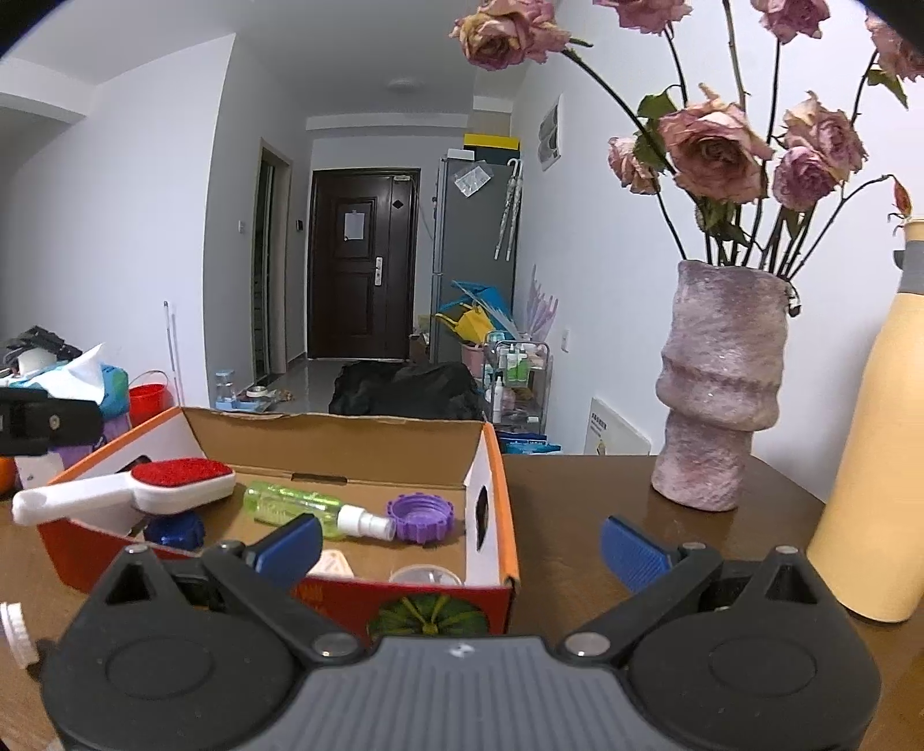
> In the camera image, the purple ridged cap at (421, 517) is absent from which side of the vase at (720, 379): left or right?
Right
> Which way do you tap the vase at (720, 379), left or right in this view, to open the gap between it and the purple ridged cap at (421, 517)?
Right
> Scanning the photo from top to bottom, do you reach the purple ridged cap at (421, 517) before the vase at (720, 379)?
No
